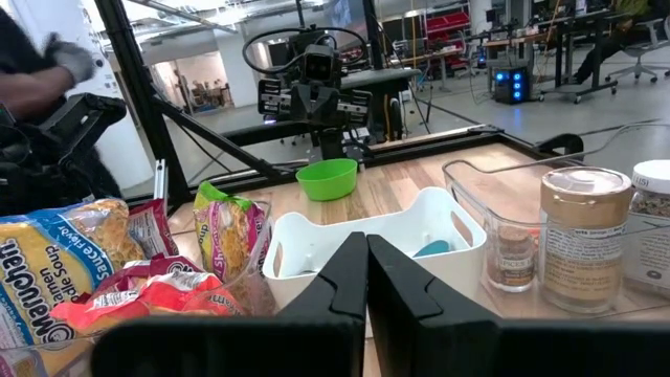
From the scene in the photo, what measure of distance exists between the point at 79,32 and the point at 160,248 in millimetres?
4171

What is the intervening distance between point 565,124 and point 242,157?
3557 mm

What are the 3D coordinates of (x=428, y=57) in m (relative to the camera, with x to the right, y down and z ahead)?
(1.283, -1.805, 4.597)

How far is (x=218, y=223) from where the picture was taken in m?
0.351

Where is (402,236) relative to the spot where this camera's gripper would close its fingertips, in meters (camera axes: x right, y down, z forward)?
(0.071, 0.037, 0.296)

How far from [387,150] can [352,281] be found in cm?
74.9

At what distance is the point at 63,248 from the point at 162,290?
0.412 ft

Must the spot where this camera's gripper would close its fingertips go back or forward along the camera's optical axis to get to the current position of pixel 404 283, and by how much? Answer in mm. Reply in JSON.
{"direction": "back", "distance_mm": 38}

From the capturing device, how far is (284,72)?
1.888 feet

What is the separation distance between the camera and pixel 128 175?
3849 millimetres

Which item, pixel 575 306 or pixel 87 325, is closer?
pixel 87 325

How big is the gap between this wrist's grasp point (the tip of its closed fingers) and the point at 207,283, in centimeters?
19.0

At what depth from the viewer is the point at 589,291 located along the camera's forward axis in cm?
27.9

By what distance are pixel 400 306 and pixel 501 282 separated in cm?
31.8

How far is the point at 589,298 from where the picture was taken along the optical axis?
11.16 inches

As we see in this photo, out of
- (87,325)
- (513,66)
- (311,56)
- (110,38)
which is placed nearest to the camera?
(87,325)

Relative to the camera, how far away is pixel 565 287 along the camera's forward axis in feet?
0.945

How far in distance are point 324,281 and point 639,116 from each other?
4.189 meters

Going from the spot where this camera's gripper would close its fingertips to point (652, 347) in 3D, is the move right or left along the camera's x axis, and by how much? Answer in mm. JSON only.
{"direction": "right", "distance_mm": 22}

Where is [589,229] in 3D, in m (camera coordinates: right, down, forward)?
(0.196, 0.031, 0.257)

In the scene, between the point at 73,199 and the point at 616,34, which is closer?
the point at 73,199

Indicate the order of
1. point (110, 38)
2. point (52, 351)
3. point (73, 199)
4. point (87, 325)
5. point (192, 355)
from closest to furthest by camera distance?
point (192, 355) < point (87, 325) < point (52, 351) < point (110, 38) < point (73, 199)

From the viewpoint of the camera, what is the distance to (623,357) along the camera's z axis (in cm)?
3.5

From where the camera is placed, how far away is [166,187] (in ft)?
2.392

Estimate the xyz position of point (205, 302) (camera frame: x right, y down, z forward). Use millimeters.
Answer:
(-97, 85, 256)

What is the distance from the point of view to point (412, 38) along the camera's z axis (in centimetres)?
448.4

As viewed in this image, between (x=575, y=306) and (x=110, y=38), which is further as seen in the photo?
(x=110, y=38)
